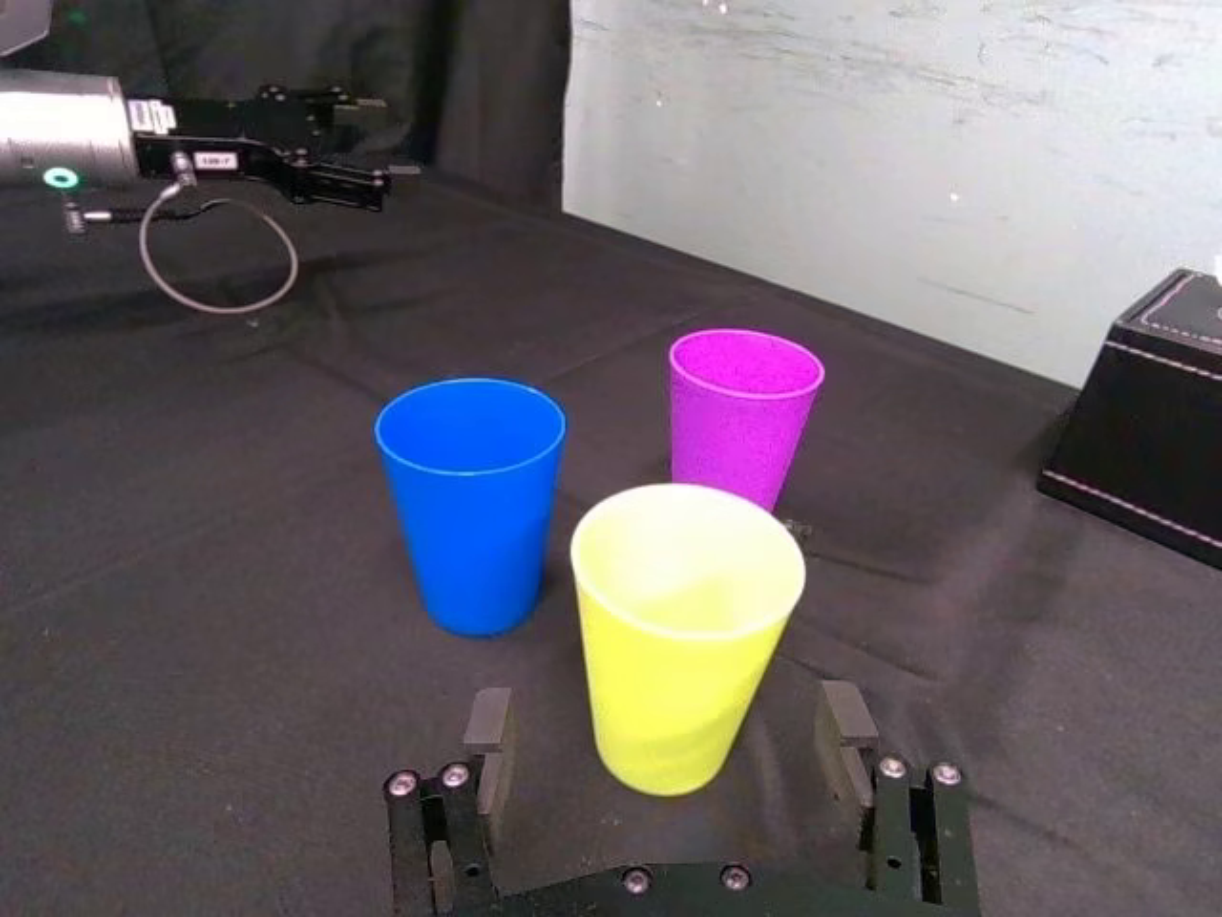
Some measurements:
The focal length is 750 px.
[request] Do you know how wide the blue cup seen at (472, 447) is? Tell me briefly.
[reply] Somewhere near 55 mm.
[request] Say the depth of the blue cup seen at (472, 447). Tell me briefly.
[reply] I'd estimate 293 mm.
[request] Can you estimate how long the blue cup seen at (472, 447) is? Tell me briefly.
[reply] Probably 93 mm.
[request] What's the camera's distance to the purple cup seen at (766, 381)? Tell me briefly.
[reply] It's about 340 mm away.
